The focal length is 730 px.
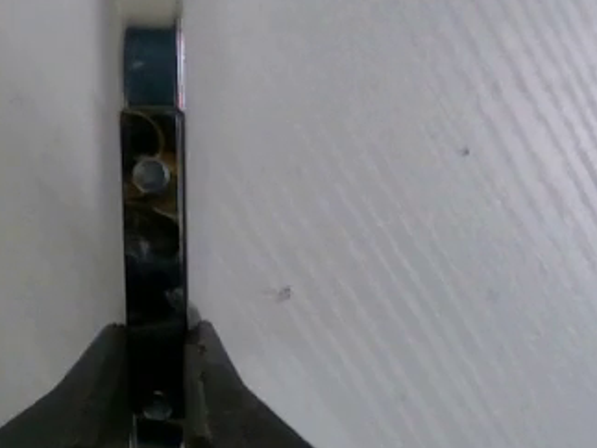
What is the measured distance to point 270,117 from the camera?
0.141m

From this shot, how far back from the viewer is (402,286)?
15.0cm

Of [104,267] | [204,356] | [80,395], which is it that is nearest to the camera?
[80,395]

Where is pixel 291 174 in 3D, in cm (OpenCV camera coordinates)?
(-0.2, -0.9, 14.4)

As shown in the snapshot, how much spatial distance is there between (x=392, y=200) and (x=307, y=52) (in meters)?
0.033

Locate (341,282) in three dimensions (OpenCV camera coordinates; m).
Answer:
(0.008, 0.012, 0.149)

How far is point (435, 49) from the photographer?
141 mm

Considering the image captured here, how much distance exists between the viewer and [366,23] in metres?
0.139

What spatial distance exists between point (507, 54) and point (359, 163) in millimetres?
33

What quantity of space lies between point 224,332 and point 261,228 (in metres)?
0.023

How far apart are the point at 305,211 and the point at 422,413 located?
0.162ft

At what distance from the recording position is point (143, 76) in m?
0.130

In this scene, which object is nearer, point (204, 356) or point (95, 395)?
point (95, 395)

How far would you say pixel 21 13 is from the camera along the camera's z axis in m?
0.133

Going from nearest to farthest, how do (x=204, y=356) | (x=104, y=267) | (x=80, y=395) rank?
(x=80, y=395)
(x=204, y=356)
(x=104, y=267)

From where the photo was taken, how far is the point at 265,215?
145 mm

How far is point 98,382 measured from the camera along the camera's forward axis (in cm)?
10.5

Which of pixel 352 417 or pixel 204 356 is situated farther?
pixel 352 417

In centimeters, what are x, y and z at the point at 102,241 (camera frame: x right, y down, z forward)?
(-3.9, 0.4, 14.3)

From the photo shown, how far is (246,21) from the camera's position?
0.451 ft

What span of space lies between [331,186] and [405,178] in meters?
0.014

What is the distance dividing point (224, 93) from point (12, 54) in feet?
0.136
